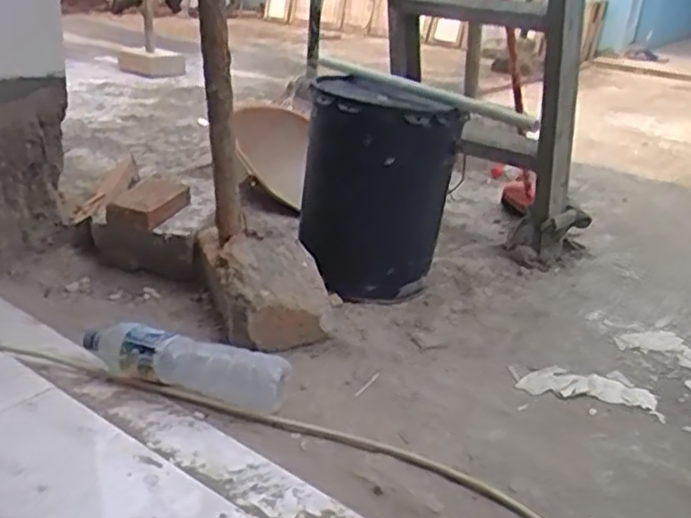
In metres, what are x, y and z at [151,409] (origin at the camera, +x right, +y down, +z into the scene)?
(-0.276, 0.214, 1.008)

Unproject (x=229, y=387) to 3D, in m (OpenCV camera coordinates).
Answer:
(-0.166, 0.184, 1.014)

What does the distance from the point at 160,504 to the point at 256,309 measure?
37.6cm

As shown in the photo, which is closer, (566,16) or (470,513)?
(470,513)

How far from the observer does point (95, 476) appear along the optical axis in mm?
847

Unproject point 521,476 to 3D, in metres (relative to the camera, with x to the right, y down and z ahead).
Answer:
(0.219, 0.271, 0.891)

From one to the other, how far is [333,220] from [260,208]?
48.2 cm

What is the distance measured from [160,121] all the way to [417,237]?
1547 millimetres

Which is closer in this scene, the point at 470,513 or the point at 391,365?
the point at 470,513

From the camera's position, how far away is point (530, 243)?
5.103ft

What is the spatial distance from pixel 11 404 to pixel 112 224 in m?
0.473

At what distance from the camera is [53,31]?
4.513 feet

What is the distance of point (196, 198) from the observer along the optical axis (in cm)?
149.4

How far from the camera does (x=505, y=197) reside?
2013 millimetres

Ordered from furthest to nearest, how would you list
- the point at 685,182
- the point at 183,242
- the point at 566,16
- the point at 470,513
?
the point at 685,182 → the point at 566,16 → the point at 183,242 → the point at 470,513

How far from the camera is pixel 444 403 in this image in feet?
3.480

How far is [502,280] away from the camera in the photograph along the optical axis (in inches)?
56.67

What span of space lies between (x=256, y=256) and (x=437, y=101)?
0.431 m

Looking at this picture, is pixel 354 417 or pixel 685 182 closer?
pixel 354 417

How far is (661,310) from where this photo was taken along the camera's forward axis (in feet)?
4.771

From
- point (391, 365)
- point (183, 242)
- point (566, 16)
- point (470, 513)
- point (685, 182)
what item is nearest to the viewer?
point (470, 513)

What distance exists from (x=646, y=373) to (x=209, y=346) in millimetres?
722

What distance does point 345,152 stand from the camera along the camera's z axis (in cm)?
129.8
